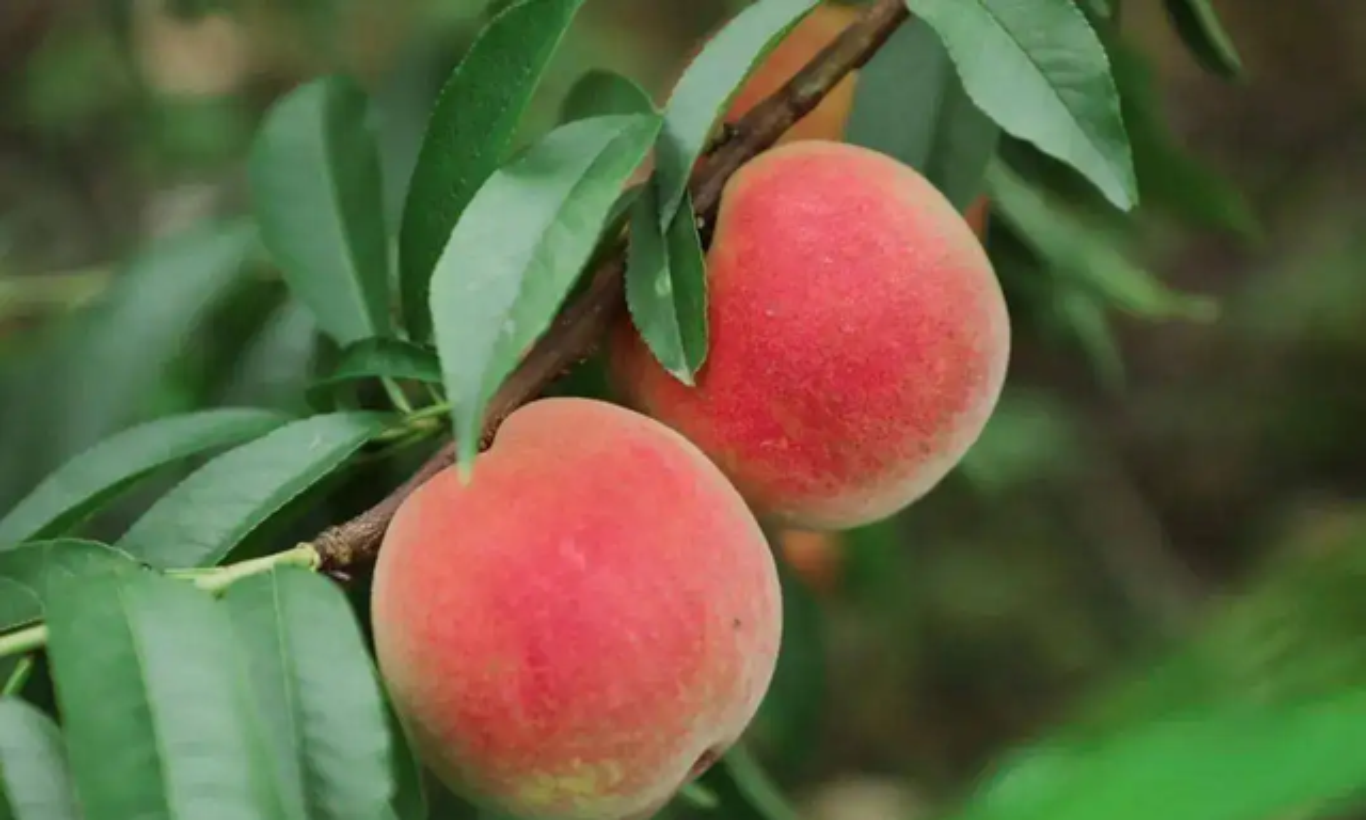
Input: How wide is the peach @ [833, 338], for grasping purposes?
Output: Approximately 7.0 centimeters.
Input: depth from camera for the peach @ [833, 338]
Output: Approximately 40.4 centimeters.
